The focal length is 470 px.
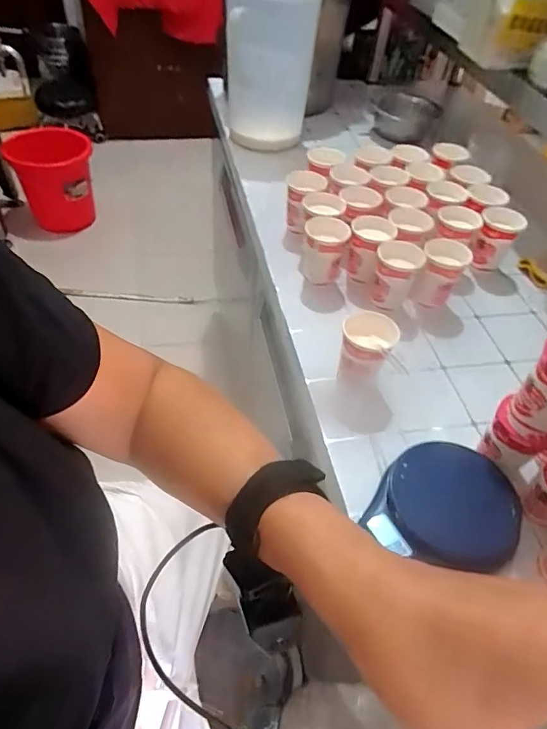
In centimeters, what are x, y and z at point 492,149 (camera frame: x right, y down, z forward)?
(40.3, -38.9, 94.5)

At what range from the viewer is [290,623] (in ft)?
0.842

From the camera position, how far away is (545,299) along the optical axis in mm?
815

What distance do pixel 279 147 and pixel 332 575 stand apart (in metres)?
1.067

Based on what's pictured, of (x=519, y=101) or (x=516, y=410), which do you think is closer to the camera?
(x=516, y=410)

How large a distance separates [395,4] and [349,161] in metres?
0.741

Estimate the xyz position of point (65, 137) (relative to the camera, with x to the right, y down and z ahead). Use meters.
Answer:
(-0.962, -1.022, 2.277)

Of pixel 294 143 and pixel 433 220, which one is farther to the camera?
pixel 294 143

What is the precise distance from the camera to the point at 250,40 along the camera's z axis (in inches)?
37.30

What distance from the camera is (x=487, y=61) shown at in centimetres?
96.1

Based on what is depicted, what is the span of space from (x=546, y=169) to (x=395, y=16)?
783 millimetres

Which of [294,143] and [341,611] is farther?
[294,143]

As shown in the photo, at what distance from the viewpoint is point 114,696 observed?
36.9 centimetres

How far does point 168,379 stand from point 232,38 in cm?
89.1

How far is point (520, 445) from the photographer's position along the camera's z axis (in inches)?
19.21

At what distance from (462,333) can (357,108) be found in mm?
798

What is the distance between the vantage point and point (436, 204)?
2.765 ft

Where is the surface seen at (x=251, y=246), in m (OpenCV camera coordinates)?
(-0.048, -0.238, 1.014)

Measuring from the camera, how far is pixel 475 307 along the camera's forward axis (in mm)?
773

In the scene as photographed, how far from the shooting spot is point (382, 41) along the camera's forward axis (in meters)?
1.550

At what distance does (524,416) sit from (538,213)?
2.249 feet

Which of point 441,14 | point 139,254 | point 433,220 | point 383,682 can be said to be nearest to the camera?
point 383,682

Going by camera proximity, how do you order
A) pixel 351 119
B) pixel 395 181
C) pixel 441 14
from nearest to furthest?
1. pixel 395 181
2. pixel 441 14
3. pixel 351 119
